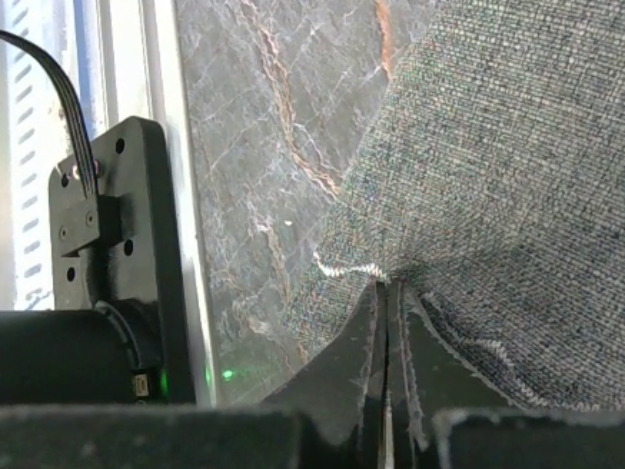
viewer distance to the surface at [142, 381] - 21.4 centimeters
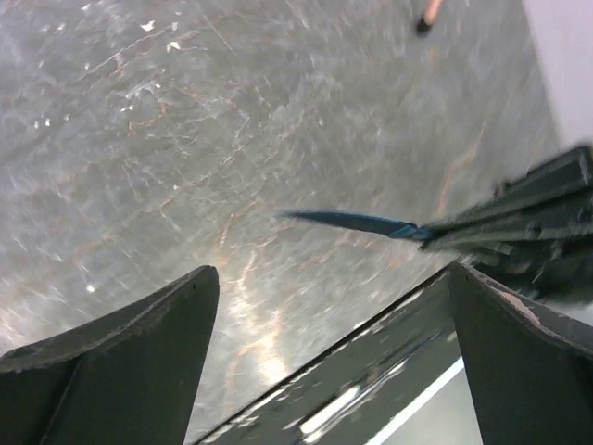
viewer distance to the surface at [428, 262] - 49.8 centimeters
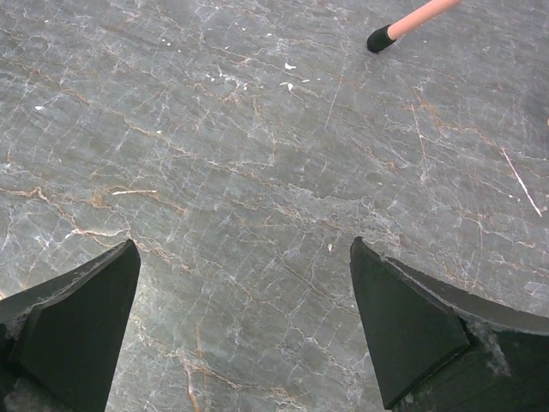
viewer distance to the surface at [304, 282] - 27.0 centimeters
